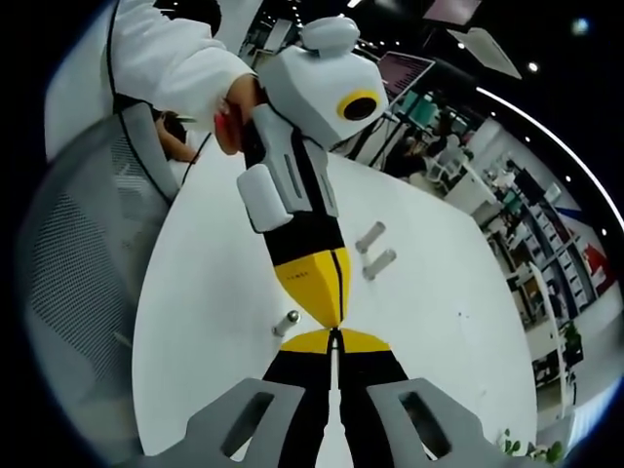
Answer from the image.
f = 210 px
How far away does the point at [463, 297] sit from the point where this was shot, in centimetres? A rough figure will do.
Maybe 43 cm.
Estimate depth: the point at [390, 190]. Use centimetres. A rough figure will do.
58 cm, roughly.
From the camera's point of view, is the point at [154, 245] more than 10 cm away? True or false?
True.
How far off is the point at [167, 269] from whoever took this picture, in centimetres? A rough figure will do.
Maybe 20 cm.
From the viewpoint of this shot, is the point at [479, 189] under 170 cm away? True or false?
False.
